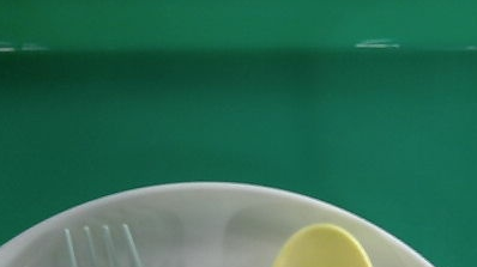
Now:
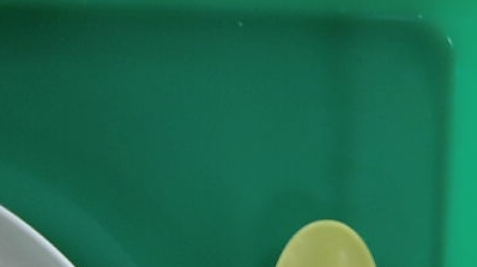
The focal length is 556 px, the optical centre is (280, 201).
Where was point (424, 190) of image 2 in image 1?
out of view
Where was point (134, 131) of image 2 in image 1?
[458, 163]
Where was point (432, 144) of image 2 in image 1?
out of view
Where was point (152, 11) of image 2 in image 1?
[474, 54]
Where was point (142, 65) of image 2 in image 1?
[464, 103]
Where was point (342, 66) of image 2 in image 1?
out of view
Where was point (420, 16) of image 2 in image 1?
out of view
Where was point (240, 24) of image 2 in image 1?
out of view
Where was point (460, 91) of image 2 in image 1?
out of view
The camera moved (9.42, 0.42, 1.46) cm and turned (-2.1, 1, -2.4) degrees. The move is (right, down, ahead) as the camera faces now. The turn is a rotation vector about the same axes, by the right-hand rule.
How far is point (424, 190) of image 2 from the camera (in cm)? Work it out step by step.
In image 1: out of view, so can't triangulate
Depth by eye ≈ 16.2 cm
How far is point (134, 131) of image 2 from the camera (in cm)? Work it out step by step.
In image 1: (458, 163)
Lens distortion: small
Corrected for the turn = (458, 163) rotated by (2.1, -1, 2.4) degrees = (450, 150)
Disparity in x = 450 - 134 = 316 px
Pixels from centre = 450 - 280 = 170 px
Depth = (focal length · move right - pixels from centre · move ahead) / disparity = (556 · 9.42 - 170 · 1.46) / 316 = (5237.52 - 248.2) / 316 = 4989.32 / 316 = 15.8 cm
